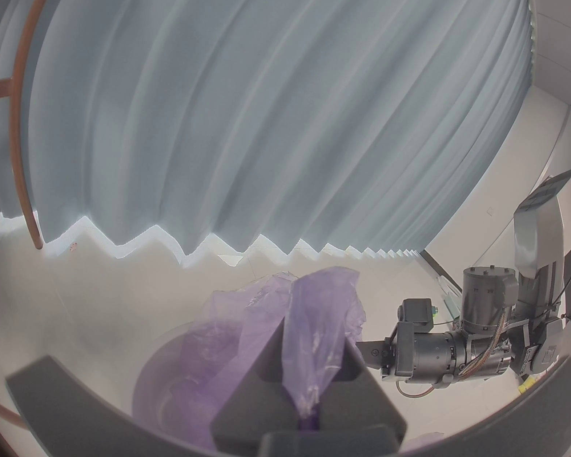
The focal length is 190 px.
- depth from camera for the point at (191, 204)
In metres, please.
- 0.441 m.
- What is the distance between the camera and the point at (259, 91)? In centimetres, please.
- 30.4 cm.
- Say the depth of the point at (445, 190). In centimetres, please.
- 102.9 cm.
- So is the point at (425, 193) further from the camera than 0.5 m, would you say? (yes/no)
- Yes.
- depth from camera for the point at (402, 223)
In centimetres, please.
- 106.7 cm.
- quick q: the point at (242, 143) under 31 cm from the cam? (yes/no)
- No.
